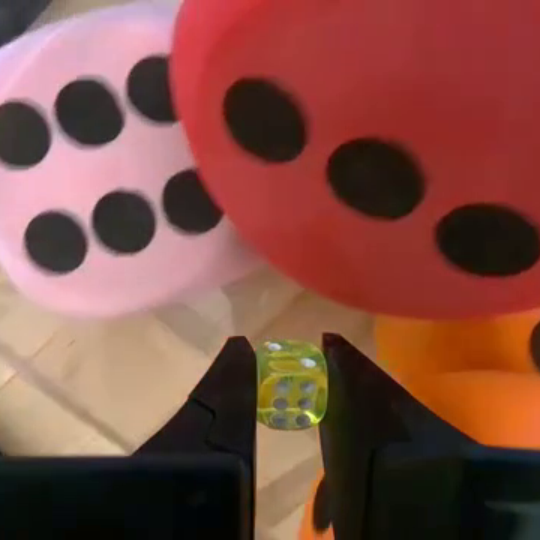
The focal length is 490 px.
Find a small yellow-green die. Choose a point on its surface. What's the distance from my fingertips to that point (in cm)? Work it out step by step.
Where the fingertips would meet: pixel (269, 360), depth ≈ 11.0 cm
Small yellow-green die: pixel (291, 365), depth ≈ 9.2 cm
Ahead = object depth - fingertip depth = 9.2 - 11.0 = -1.8 cm
Right of the fingertips ≈ 0.3 cm
Down from the fingertips ≈ -0.2 cm
Straight-line distance = sqrt(ahead^2 + right^2 + down^2) = sqrt((-1.8)^2 + 0.3^2 + (-0.2)^2) = 1.8 cm
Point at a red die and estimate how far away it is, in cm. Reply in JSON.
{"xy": [435, 137], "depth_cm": 8.0}
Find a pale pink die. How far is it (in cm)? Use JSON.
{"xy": [111, 239], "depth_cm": 13.9}
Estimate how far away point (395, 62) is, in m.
0.075
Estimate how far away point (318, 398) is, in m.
0.077
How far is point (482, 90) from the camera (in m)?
0.073
